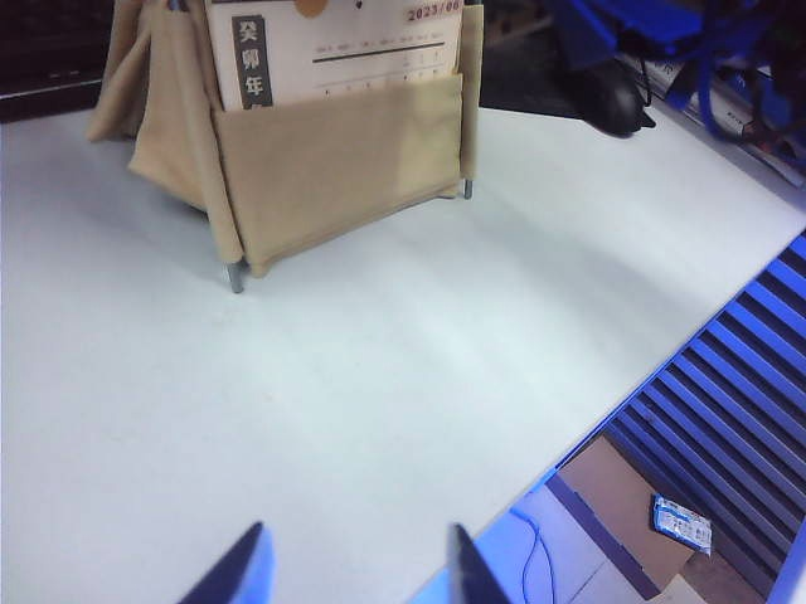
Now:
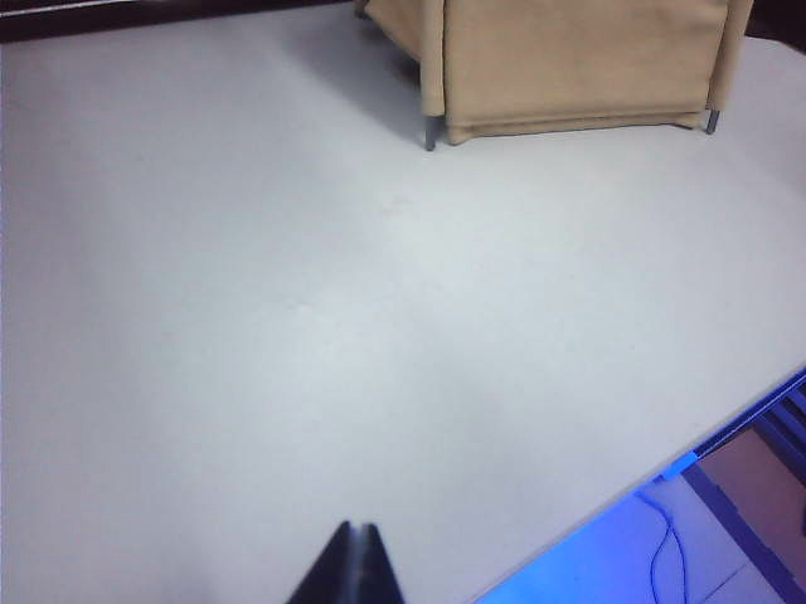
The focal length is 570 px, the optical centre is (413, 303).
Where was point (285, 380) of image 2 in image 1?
[112, 521]
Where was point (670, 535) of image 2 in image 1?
[538, 544]
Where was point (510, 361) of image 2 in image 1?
[335, 468]
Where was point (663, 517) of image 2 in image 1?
[531, 528]
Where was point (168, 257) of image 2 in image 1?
out of view
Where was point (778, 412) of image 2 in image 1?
[623, 419]
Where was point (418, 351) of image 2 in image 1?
[248, 470]
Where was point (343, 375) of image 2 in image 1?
[171, 507]
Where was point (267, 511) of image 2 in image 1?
out of view
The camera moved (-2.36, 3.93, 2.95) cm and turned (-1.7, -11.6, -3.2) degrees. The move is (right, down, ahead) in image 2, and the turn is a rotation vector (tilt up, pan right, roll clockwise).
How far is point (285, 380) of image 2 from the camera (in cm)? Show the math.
In image 1: (112, 521)
Lens distortion: small
Corrected for the turn = (112, 521) rotated by (1.7, 11.6, 3.2) degrees = (239, 473)
Parallax in y = 473 - 380 = 93 px
Pixels from centre = 473 - 303 = 170 px
Depth = (focal length × move down - pixels from centre × move ahead) / parallax = (570 × 3.93 - 170 × 2.95) / 93 = (2240.1 - 501.5) / 93 = 1738.6 / 93 = 18.7 cm
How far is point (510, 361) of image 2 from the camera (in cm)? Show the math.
In image 1: (335, 468)
Lens distortion: small
Corrected for the turn = (335, 468) rotated by (1.7, 11.6, 3.2) degrees = (443, 447)
Parallax in y = 447 - 361 = 86 px
Pixels from centre = 447 - 303 = 144 px
Depth = (focal length × move down - pixels from centre × move ahead) / parallax = (570 × 3.93 - 144 × 2.95) / 86 = (2240.1 - 424.8) / 86 = 1815.3 / 86 = 21.1 cm
